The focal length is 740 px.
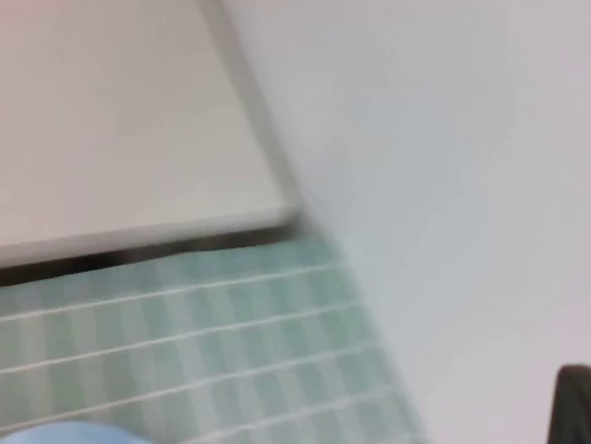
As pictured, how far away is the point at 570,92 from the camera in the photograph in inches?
16.51

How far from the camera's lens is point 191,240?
0.73 m

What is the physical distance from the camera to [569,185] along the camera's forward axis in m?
0.43

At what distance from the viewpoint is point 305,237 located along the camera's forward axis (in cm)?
77.2

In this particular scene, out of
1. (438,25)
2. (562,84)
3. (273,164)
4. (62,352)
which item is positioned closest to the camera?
(562,84)

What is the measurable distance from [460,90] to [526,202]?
0.308 ft

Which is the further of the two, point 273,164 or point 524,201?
point 273,164

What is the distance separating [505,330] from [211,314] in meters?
0.27

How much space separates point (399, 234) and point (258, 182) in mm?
192

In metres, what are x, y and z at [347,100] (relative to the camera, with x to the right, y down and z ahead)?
(0.046, -0.108, 0.654)

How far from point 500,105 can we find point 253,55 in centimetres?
40.7

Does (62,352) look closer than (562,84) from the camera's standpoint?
No

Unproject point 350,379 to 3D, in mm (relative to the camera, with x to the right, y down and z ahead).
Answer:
(49, 139, 658)

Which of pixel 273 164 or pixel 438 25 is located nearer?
pixel 438 25

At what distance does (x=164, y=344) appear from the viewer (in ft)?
2.07

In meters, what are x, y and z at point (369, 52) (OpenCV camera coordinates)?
(0.060, -0.139, 0.607)

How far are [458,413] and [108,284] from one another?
314 mm

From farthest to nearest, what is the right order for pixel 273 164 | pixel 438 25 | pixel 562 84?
1. pixel 273 164
2. pixel 438 25
3. pixel 562 84

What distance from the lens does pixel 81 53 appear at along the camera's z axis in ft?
2.57

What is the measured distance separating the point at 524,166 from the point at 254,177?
1.121ft

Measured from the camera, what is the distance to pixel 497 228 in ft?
1.64

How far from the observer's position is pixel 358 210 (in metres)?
0.67

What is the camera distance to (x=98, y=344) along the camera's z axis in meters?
0.62
